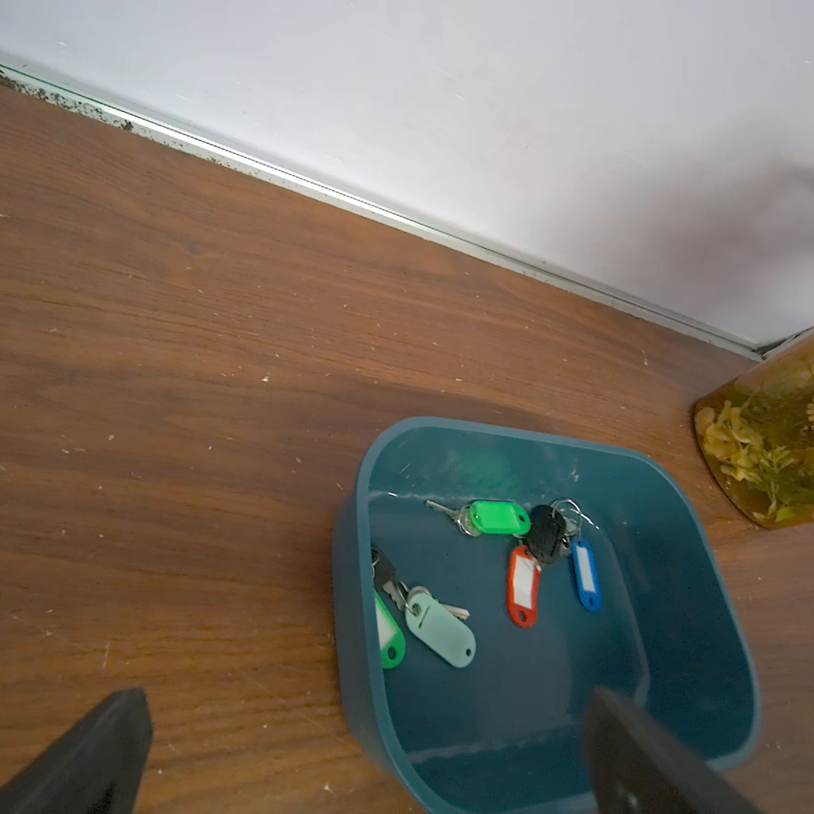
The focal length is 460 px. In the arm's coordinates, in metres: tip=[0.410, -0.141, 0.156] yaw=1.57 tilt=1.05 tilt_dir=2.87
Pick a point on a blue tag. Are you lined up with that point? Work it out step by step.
Blue tag: pixel (584, 561)
Going straight down, the gripper lands at: (224, 710)
Offset right in the image ~ 0.234 m
Offset up in the image ~ 0.086 m
Image right, in the arm's axes = (cos(yaw), sin(yaw)) = (cos(1.57), sin(1.57)) = (0.001, 1.000)
Image up, in the arm's axes = (-sin(yaw), cos(yaw)) = (-1.000, 0.001)
Move = offset right * image right + offset up * image up = 0.234 * (0.001, 1.000) + 0.086 * (-1.000, 0.001) = (-0.086, 0.234) m
New position = tip + move = (0.410, -0.141) + (-0.086, 0.234) = (0.324, 0.093) m
Distance to move = sqrt((-0.086)**2 + 0.234**2) = 0.249 m
Lined up (within 0.02 m)? 0.249 >= 0.02, so no
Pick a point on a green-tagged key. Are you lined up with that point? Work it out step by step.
Green-tagged key: pixel (489, 515)
Going straight down, the gripper lands at: (224, 710)
Offset right in the image ~ 0.157 m
Offset up in the image ~ 0.106 m
Image right, in the arm's axes = (cos(yaw), sin(yaw)) = (cos(1.57), sin(1.57)) = (0.001, 1.000)
Image up, in the arm's axes = (-sin(yaw), cos(yaw)) = (-1.000, 0.001)
Move = offset right * image right + offset up * image up = 0.157 * (0.001, 1.000) + 0.106 * (-1.000, 0.001) = (-0.106, 0.157) m
New position = tip + move = (0.410, -0.141) + (-0.106, 0.157) = (0.304, 0.016) m
Distance to move = sqrt((-0.106)**2 + 0.157**2) = 0.189 m
Lined up (within 0.02 m)? 0.189 >= 0.02, so no
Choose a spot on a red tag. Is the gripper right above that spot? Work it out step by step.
Red tag: pixel (526, 569)
Going straight down, the gripper lands at: (224, 710)
Offset right in the image ~ 0.181 m
Offset up in the image ~ 0.076 m
Image right, in the arm's axes = (cos(yaw), sin(yaw)) = (cos(1.57), sin(1.57)) = (0.001, 1.000)
Image up, in the arm's axes = (-sin(yaw), cos(yaw)) = (-1.000, 0.001)
Move = offset right * image right + offset up * image up = 0.181 * (0.001, 1.000) + 0.076 * (-1.000, 0.001) = (-0.076, 0.181) m
New position = tip + move = (0.410, -0.141) + (-0.076, 0.181) = (0.334, 0.040) m
Distance to move = sqrt((-0.076)**2 + 0.181**2) = 0.196 m
Lined up (within 0.02 m)? 0.196 >= 0.02, so no
